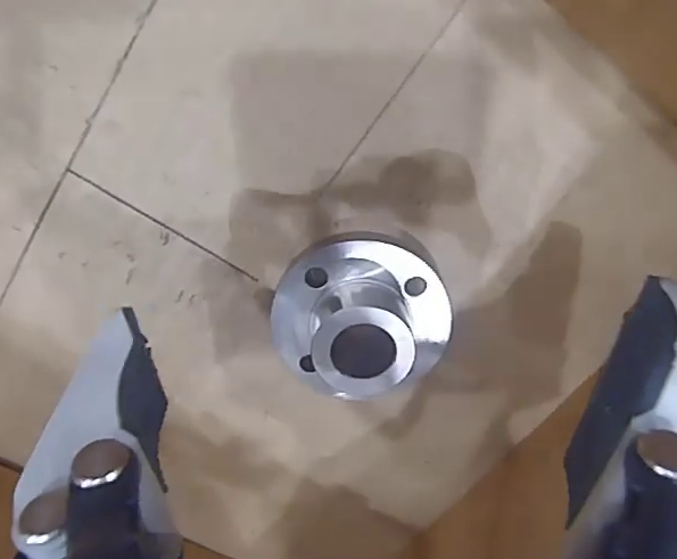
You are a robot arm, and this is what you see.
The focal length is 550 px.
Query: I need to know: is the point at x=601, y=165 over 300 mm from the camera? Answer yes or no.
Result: no
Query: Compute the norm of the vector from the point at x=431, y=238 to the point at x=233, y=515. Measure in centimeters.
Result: About 12.9 cm, straight-line.
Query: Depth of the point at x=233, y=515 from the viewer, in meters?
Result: 0.206 m from the camera.
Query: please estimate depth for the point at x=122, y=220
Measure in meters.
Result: Estimated at 0.161 m.
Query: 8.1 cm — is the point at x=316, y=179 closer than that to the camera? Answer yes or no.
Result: no
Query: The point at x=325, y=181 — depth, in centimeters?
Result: Looks like 15.7 cm.
